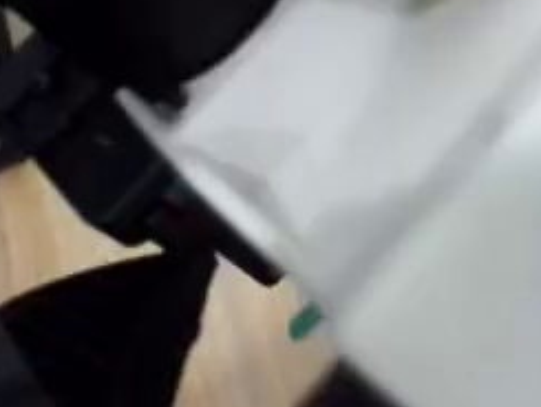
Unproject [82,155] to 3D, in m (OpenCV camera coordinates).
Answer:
(-0.044, -0.012, 0.202)

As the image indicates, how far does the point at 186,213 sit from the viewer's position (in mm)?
198

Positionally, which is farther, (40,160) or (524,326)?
(40,160)

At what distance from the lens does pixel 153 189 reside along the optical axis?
0.194 metres

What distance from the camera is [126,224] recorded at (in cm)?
19.6

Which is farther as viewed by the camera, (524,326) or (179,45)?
(179,45)

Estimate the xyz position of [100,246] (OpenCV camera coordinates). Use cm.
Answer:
(-8.2, 2.1, 41.2)

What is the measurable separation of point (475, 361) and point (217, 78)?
0.417ft

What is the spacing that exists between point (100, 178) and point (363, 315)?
134 mm

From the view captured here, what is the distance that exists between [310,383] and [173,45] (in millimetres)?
211

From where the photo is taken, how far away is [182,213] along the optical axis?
0.649ft

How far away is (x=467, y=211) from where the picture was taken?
2.88 inches

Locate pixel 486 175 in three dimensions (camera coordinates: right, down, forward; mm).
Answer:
(20, -3, 73)

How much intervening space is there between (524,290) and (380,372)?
0.015m

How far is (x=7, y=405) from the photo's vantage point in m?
0.104

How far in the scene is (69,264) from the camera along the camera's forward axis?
420 mm

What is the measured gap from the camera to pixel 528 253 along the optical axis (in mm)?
72

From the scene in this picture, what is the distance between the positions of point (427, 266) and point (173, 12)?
0.413ft

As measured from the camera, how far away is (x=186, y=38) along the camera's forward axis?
18.8cm

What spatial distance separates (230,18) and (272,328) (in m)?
0.207
